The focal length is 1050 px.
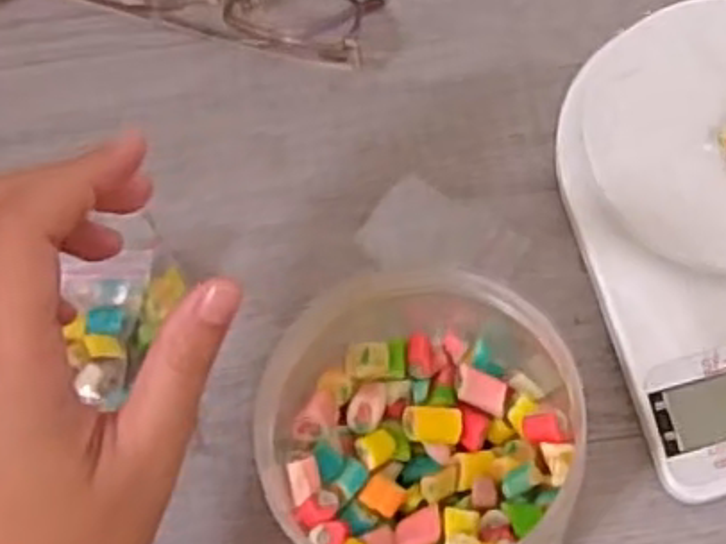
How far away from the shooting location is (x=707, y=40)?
0.38 metres

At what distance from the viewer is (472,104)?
0.43m

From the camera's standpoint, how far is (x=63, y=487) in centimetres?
26.9

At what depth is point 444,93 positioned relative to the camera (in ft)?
1.43

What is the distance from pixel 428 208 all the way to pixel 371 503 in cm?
13.2

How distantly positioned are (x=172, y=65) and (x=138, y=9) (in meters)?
0.03

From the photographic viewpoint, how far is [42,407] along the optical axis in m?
0.27

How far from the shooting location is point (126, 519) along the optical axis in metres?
0.28

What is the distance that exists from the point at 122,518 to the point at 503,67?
0.25m

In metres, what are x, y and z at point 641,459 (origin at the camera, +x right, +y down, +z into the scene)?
(0.098, 0.066, 0.360)

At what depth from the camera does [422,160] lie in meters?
0.42

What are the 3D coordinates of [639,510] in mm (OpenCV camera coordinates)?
(95, 83, 354)

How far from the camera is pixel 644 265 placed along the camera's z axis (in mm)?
367

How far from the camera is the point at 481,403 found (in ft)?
1.09

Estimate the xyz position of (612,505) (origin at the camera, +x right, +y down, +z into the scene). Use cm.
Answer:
(8.6, 8.1, 35.6)
